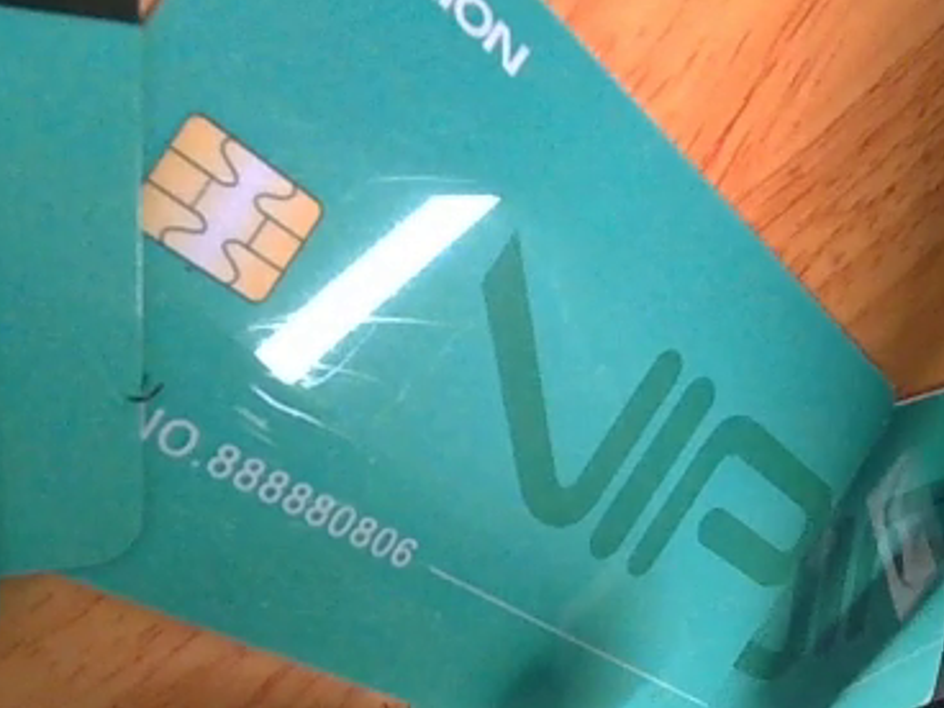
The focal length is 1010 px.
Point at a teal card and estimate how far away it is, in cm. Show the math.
Position in the image: (509, 434)
Endpoints: (342, 673), (583, 52)
Size in the image = √((583 − 342)² + (673 − 52)²) = 666 px
Physical size ≈ 5.5 cm
Depth = focal length × physical size / size in the image = 1010 × 5.5 / 666 = 8.3 cm
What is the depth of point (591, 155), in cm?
8.3
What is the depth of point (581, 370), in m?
0.090
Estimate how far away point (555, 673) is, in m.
0.101
